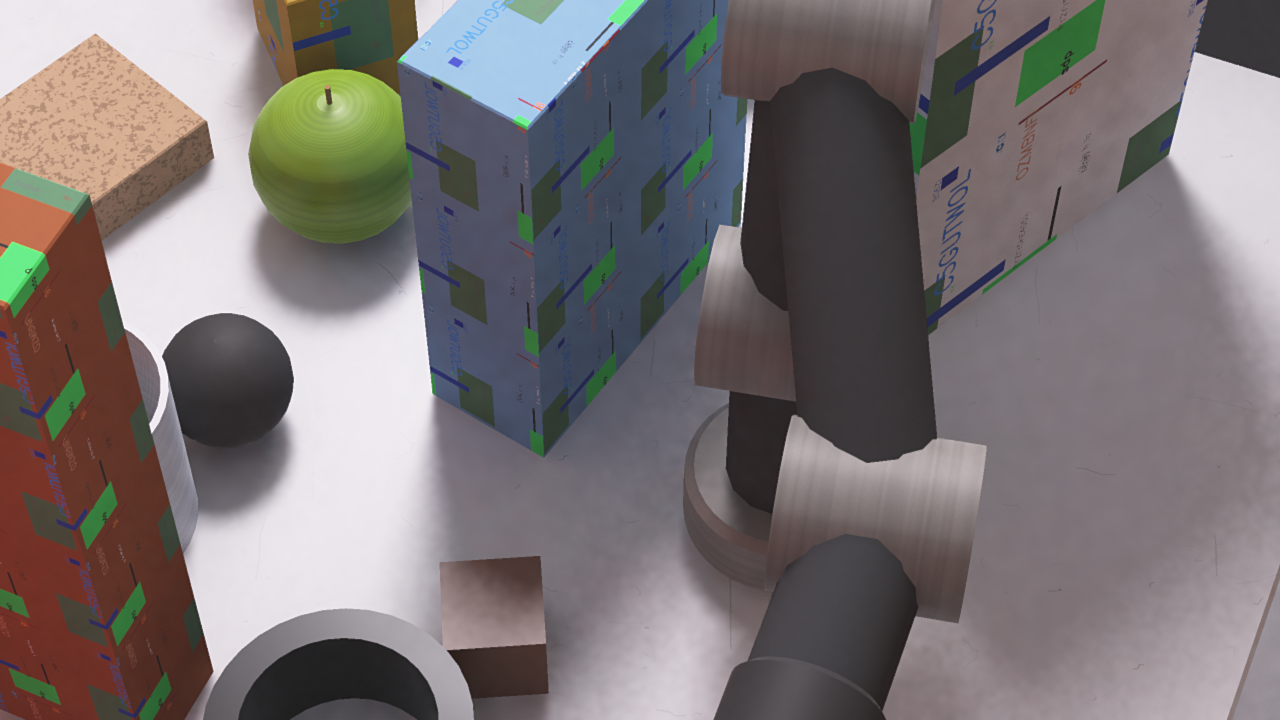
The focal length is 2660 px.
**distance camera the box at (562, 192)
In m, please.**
approximately 1.009 metres

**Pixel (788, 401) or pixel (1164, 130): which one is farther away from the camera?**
pixel (1164, 130)

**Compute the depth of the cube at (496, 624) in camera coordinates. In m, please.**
approximately 1.033 metres

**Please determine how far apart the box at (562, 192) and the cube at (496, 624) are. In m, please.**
approximately 0.170 metres

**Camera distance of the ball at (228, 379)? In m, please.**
approximately 1.088 metres

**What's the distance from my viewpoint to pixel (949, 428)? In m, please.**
approximately 1.136 metres

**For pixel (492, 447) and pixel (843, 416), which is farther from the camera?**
pixel (492, 447)

